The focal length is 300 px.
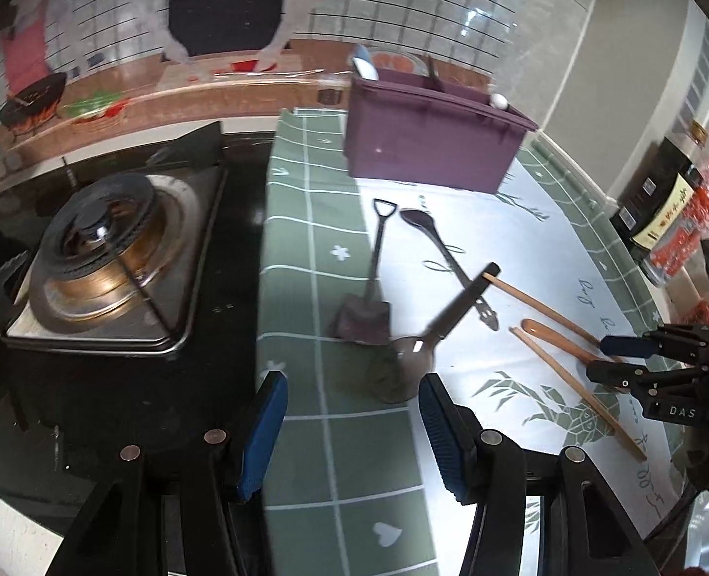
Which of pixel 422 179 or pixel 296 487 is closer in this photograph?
pixel 296 487

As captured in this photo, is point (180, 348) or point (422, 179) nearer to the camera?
point (180, 348)

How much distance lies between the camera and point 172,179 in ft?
0.79

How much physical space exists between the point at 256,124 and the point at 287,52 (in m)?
0.12

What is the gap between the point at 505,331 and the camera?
20.8cm

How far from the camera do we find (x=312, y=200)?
0.828 feet

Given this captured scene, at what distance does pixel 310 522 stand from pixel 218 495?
0.09 m

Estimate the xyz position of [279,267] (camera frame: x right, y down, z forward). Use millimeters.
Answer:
(-50, -13, 196)

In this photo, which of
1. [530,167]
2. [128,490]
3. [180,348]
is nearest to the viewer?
[128,490]

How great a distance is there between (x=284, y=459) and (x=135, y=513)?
0.334 ft

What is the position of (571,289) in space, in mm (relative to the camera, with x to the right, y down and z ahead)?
(225, 0, 254)

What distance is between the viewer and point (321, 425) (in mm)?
147

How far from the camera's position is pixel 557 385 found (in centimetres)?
18.5

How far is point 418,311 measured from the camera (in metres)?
0.21

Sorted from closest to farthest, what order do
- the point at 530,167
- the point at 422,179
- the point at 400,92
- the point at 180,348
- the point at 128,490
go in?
the point at 128,490, the point at 180,348, the point at 400,92, the point at 422,179, the point at 530,167

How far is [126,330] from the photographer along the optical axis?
149 millimetres

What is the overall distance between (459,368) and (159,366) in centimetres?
18.6

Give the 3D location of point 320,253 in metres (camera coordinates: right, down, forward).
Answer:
(-0.024, -0.025, 0.216)

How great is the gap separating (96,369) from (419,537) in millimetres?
214

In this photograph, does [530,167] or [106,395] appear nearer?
[106,395]

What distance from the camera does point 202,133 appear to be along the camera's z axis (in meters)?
0.22

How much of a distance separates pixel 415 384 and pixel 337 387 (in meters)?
0.05

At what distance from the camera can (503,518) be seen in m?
0.04
